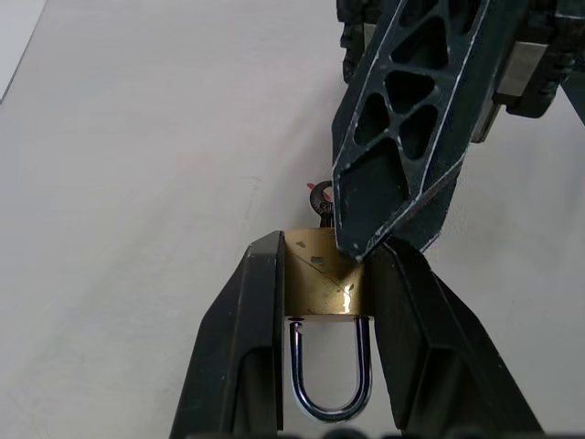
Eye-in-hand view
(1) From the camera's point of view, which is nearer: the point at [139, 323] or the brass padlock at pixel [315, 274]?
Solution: That's the brass padlock at pixel [315, 274].
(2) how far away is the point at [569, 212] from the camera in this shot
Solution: It's roughly 0.191 m from the lens.
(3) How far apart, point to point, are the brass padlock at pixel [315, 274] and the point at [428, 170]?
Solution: It's about 0.037 m.
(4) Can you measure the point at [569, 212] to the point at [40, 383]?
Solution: Around 0.274 m.
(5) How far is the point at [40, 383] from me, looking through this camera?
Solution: Close to 0.159 m.
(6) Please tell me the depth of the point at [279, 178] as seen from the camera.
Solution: That's 0.204 m.
